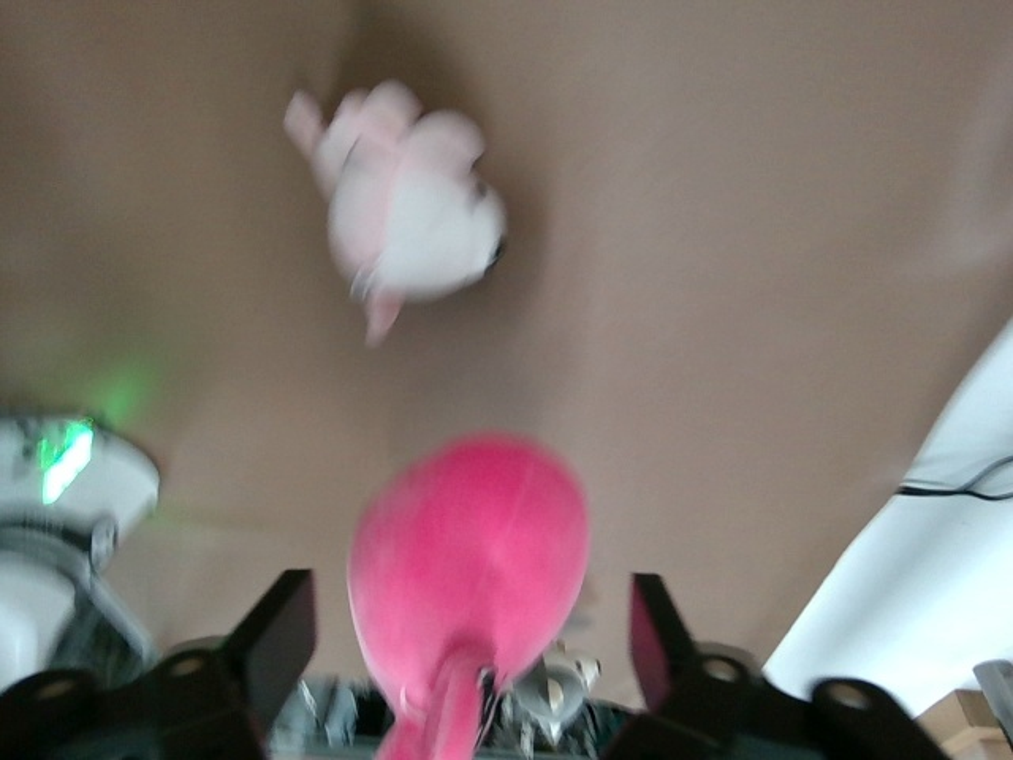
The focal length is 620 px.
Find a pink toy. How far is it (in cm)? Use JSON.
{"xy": [417, 225], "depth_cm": 42.5}
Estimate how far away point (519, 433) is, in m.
0.723
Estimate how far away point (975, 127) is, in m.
0.447
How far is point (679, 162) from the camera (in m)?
0.483
